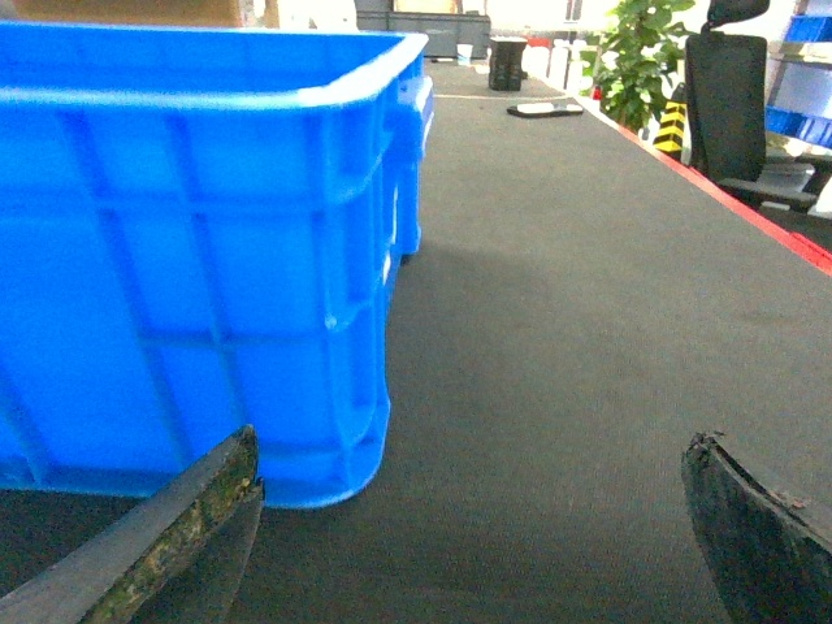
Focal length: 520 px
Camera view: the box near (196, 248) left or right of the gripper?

left

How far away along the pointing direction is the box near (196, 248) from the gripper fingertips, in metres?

0.070

